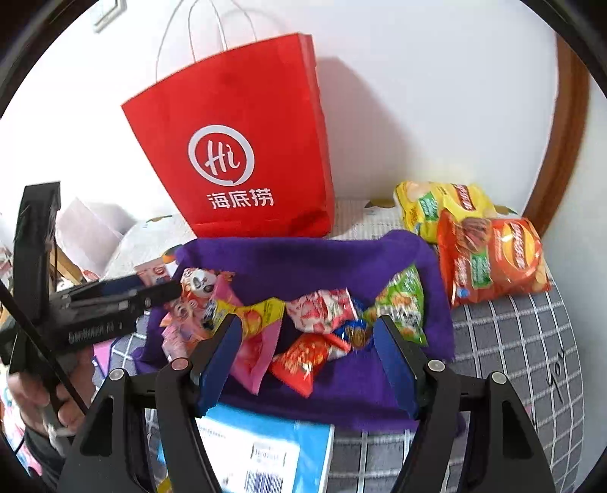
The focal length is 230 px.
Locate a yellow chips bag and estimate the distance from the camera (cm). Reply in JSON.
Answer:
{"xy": [436, 209], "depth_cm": 27.9}

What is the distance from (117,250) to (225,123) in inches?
17.81

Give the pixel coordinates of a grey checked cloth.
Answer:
(512, 341)

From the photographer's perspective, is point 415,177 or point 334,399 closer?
point 334,399

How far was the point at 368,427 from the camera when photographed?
153 millimetres

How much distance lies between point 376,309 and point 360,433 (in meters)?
0.128

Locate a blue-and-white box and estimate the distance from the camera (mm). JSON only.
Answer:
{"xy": [266, 451], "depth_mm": 131}

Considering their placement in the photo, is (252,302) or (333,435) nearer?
(333,435)

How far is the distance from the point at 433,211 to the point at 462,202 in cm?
5.9

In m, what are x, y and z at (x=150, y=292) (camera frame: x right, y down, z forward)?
(-0.117, 0.025, 0.143)

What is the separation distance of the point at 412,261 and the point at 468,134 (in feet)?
0.841

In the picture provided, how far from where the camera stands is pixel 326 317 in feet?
0.750

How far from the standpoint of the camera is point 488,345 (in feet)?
0.647

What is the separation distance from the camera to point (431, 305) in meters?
0.212

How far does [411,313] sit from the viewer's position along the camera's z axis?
19.6 centimetres

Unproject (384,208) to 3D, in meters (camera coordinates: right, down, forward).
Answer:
(0.126, -0.082, 0.370)

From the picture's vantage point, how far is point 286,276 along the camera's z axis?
299 millimetres

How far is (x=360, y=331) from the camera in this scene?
0.229 m

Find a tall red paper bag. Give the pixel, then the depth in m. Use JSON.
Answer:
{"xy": [243, 152], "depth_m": 0.229}

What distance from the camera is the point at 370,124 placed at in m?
0.303

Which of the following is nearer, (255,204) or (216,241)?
(255,204)

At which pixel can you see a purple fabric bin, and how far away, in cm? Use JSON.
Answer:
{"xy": [304, 258], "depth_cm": 29.9}
